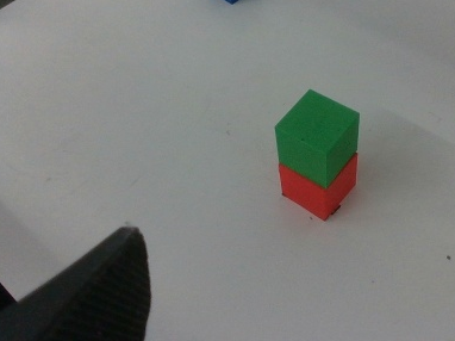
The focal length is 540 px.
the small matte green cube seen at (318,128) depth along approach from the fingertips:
30.1 centimeters
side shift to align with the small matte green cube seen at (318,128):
right 2.1 centimeters
